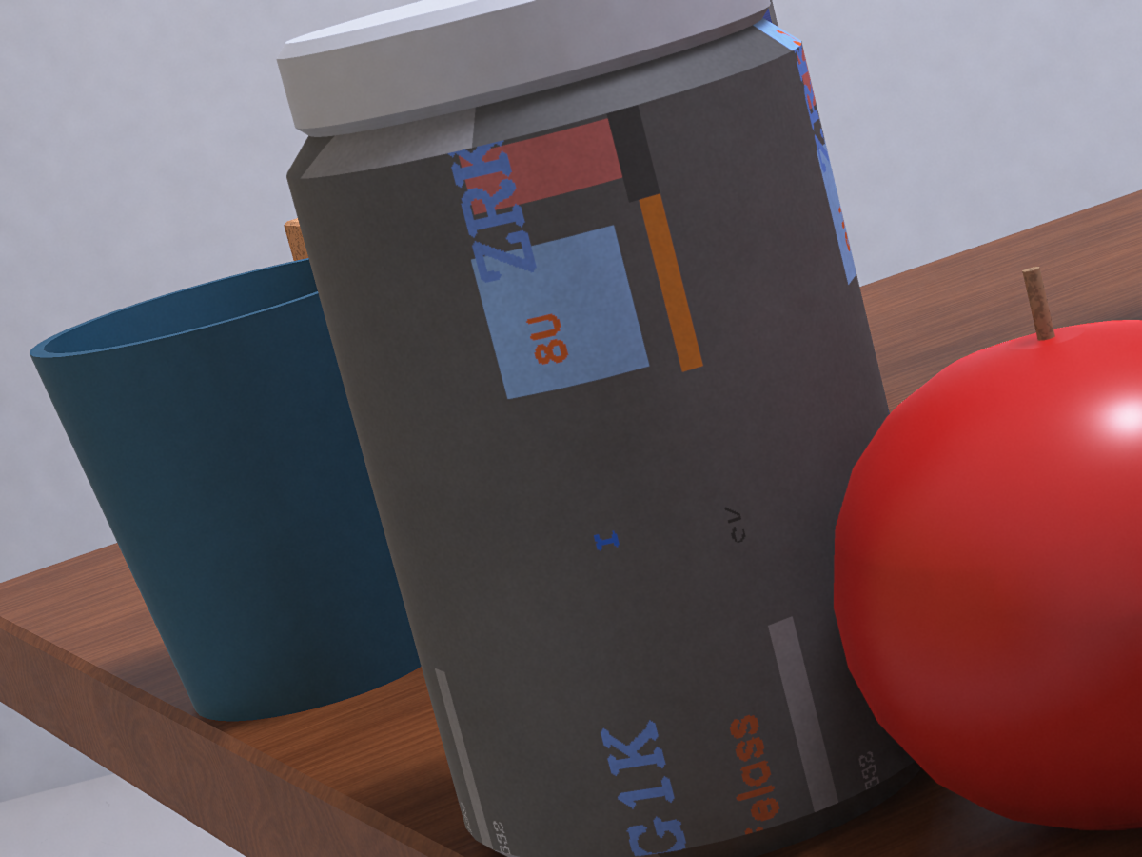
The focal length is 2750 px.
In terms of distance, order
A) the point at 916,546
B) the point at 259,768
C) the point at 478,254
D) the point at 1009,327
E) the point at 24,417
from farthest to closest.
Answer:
1. the point at 24,417
2. the point at 1009,327
3. the point at 259,768
4. the point at 478,254
5. the point at 916,546

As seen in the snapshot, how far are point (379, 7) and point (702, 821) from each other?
239.9 centimetres

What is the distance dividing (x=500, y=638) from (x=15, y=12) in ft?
7.993

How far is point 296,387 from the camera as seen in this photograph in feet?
1.803

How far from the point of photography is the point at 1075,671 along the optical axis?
363mm

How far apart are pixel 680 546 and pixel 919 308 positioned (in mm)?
439

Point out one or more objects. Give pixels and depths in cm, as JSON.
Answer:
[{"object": "cup", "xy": [237, 490], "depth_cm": 55.2}]

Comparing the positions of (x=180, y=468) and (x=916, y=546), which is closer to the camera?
(x=916, y=546)

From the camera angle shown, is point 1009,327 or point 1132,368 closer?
point 1132,368

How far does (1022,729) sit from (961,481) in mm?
34

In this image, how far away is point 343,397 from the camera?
0.556 metres

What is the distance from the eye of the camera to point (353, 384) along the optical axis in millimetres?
429

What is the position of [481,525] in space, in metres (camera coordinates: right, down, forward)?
(-0.014, 0.015, 0.414)

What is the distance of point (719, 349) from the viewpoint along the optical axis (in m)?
0.405

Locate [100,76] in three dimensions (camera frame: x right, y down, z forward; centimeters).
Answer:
(-47.3, -35.3, 276.4)

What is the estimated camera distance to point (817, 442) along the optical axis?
41.5 centimetres

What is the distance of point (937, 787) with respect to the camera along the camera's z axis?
1.417 feet

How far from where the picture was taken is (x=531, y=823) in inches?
16.81
